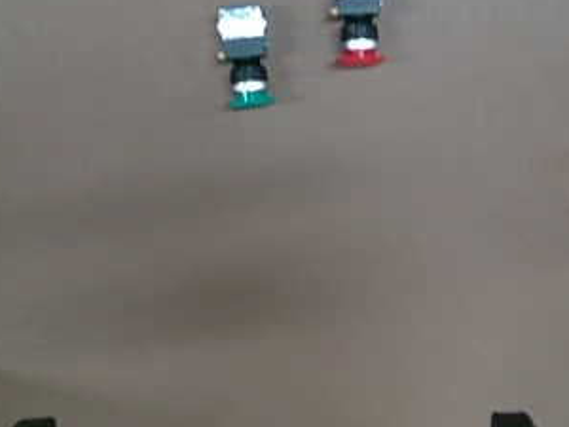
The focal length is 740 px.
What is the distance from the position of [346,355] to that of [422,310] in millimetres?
78

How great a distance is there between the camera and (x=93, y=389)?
67.8cm

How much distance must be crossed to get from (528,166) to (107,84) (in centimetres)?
35.3

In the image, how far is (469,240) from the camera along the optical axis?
0.612 meters

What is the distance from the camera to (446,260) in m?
0.618

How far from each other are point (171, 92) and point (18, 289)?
22.4 centimetres

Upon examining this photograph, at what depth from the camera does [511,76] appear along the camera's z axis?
1.885 ft

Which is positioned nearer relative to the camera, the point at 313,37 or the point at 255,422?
the point at 313,37

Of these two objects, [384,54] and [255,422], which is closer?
[384,54]

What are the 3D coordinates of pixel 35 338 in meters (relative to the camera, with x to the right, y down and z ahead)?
(-0.220, 0.110, 0.671)

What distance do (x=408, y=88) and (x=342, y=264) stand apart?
0.159 metres

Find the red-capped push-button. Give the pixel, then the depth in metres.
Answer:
(359,16), 0.554 metres

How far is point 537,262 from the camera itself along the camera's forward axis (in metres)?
0.611

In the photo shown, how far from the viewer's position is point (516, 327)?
62.7 cm

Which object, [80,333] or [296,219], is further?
[80,333]

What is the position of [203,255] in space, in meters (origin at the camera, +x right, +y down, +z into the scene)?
(-0.068, 0.035, 0.637)

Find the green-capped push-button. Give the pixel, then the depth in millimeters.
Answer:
(243,54), 566 millimeters

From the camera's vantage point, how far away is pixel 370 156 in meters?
0.602

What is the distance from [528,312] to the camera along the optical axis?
0.623 meters
